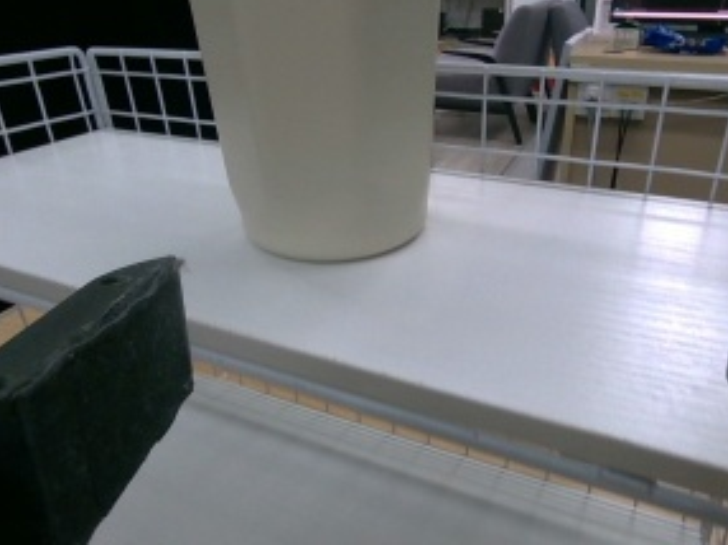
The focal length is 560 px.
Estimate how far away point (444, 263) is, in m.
0.19
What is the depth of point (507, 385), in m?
0.13
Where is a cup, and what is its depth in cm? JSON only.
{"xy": [319, 87], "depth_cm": 16.0}
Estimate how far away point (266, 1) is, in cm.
15.0
